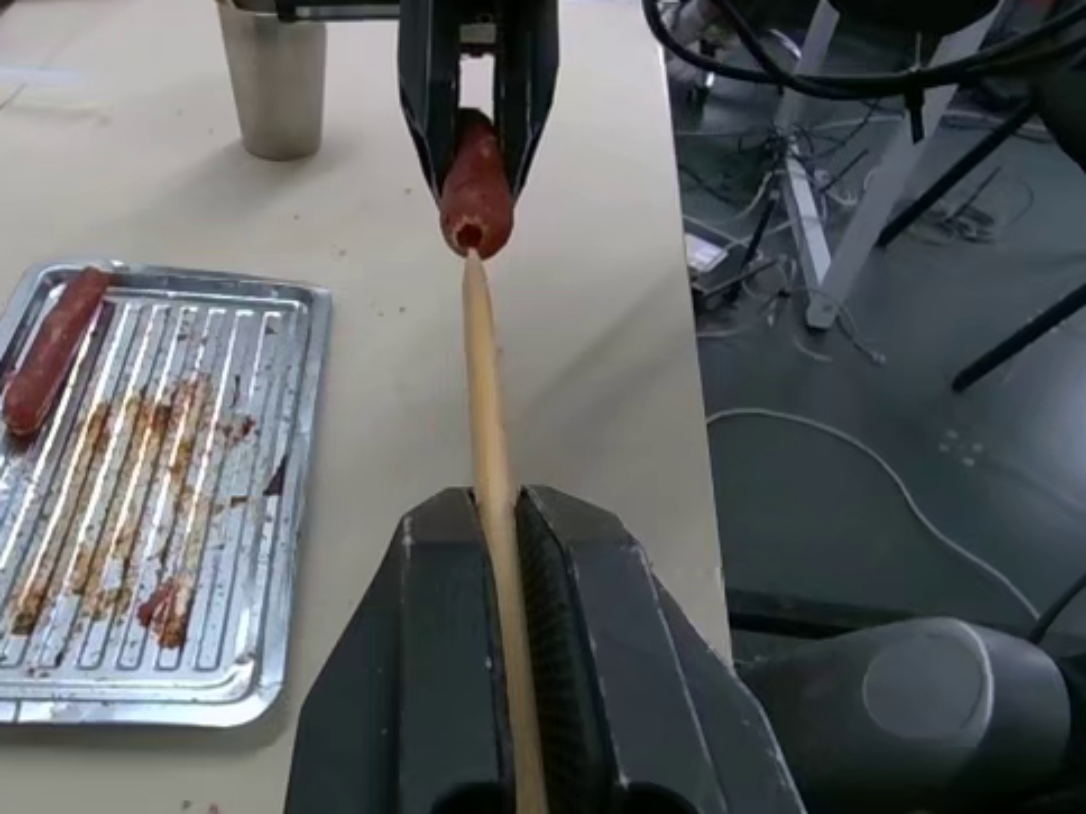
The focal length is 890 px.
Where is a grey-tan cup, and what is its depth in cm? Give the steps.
Position in the image: (274, 70)
Opposite edges: (233, 73), (323, 58)
Apparent size = √((323 - 233)² + (73 - 58)²) = 91 px
True size ≈ 4.9 cm
Depth = focal length × true size / apparent size = 890 × 4.9 / 91 = 47.9 cm
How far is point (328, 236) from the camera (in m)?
0.43
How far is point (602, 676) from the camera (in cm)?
6.4
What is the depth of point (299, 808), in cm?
6.1
